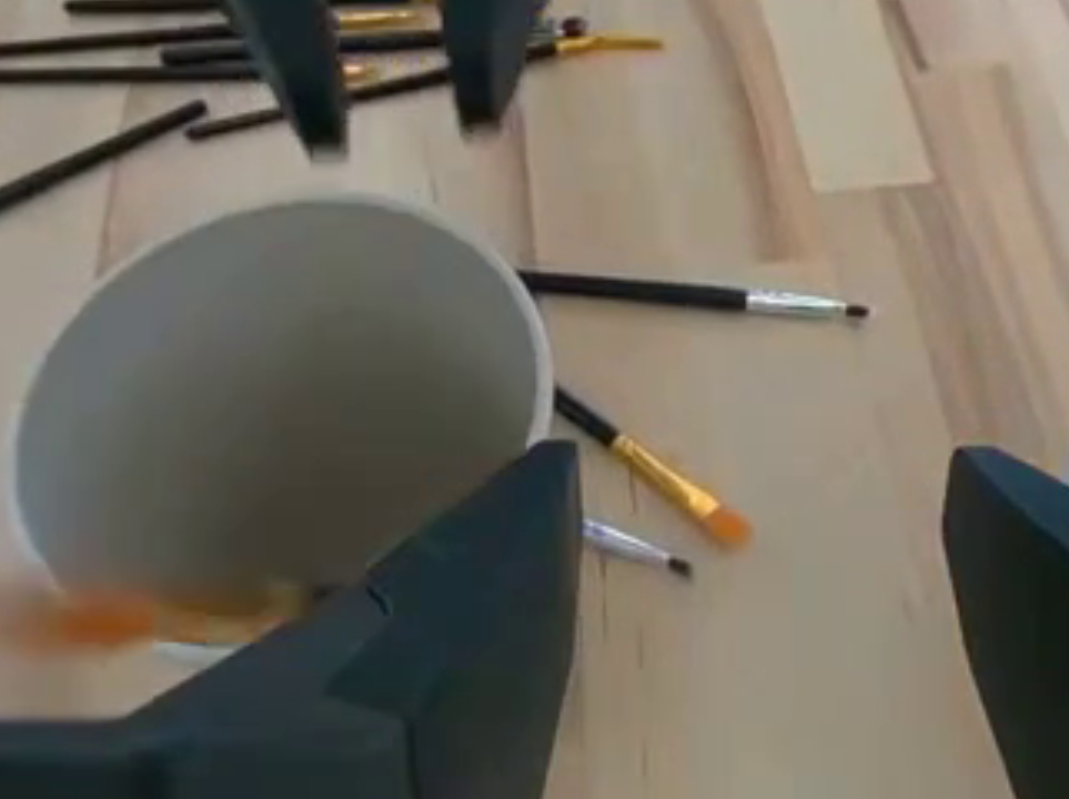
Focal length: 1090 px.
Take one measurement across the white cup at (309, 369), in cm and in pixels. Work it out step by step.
Actual span ≈ 8.3 cm
Edge pixels: (44, 568), (475, 245)
Span in the image = √((475 − 44)² + (568 − 245)²) = 539 px
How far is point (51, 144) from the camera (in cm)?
36.5
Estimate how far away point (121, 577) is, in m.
0.18
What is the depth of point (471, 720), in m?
0.07
